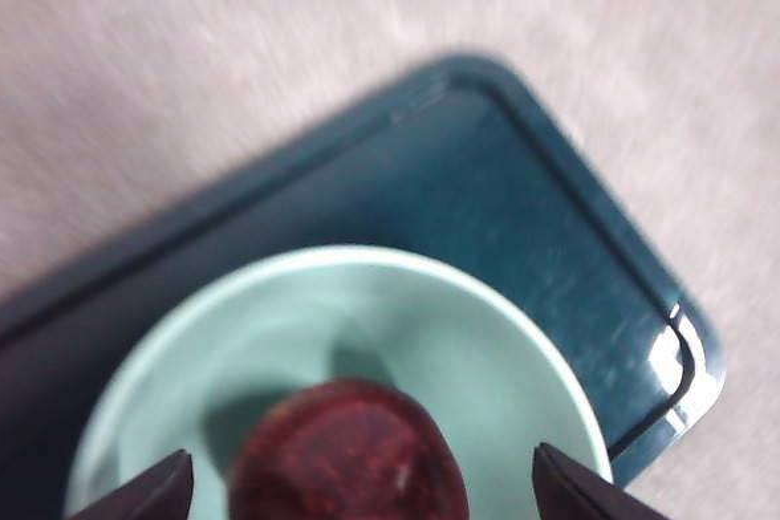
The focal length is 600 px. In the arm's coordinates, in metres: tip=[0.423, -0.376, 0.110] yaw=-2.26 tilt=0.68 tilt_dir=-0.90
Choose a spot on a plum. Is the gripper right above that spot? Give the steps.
Plum: pixel (352, 502)
Going straight down, the gripper lands at: (360, 467)
Offset right in the image ≈ -0.002 m
Offset up in the image ≈ -0.007 m
Image right, in the arm's axes = (cos(yaw), sin(yaw)) = (cos(-2.26), sin(-2.26)) = (-0.636, -0.772)
Image up, in the arm's axes = (-sin(yaw), cos(yaw)) = (0.772, -0.636)
Move = offset right · image right + offset up · image up = -0.002 · (-0.636, -0.772) + (-0.007) · (0.772, -0.636) = (-0.004, 0.006) m
Goal = tip + move = (0.423, -0.376) + (-0.004, 0.006) = (0.419, -0.370) m
Length of the move = √((-0.004)² + 0.006²) = 0.007 m
Lined up (within 0.02 m)? 0.007 < 0.02, so yes
